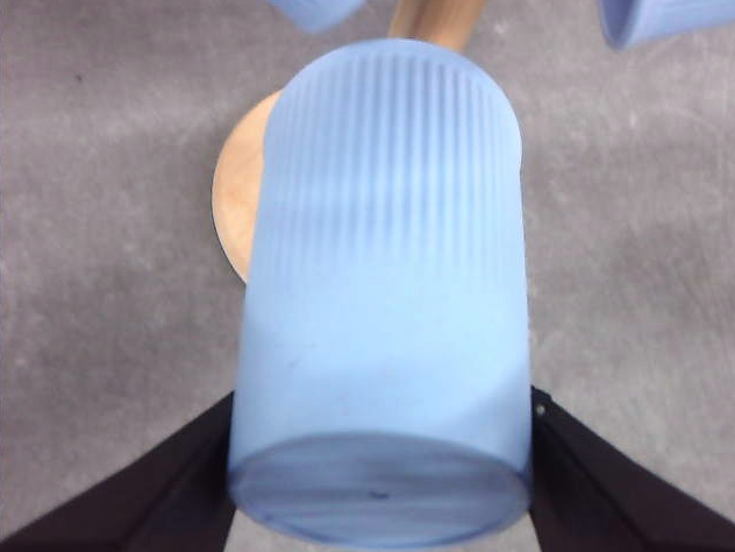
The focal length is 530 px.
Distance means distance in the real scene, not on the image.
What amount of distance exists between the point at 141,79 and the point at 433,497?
0.955ft

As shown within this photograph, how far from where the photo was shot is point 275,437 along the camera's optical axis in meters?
0.083

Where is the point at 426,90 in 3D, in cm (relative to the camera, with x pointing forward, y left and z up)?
(10.7, -1.2, 3.8)

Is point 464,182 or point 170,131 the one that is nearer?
point 464,182

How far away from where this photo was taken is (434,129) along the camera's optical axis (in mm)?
103

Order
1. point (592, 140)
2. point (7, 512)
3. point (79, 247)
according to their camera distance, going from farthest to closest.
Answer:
point (592, 140) → point (79, 247) → point (7, 512)

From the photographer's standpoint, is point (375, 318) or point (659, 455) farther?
point (659, 455)

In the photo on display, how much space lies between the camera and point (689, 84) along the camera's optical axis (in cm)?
38.0

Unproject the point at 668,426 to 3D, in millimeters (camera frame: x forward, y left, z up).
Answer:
(299, -172, -86)

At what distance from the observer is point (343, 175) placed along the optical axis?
9.8 cm

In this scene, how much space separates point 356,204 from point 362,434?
0.040m

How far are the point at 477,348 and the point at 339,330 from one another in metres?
0.024

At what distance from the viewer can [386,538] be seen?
10.9cm

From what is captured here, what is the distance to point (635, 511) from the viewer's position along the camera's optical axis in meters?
0.076

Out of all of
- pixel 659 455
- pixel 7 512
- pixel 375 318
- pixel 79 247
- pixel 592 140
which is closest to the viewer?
pixel 375 318

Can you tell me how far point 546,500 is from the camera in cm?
10.2

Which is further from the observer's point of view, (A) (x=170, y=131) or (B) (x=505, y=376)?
(A) (x=170, y=131)

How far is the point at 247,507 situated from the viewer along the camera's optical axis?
0.099 m

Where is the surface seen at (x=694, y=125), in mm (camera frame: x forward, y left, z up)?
(370, -232, 107)

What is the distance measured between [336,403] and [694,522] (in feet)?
0.174

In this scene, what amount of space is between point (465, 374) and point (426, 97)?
0.183 feet

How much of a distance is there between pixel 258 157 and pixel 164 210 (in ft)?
0.186

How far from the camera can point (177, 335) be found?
26.5 centimetres
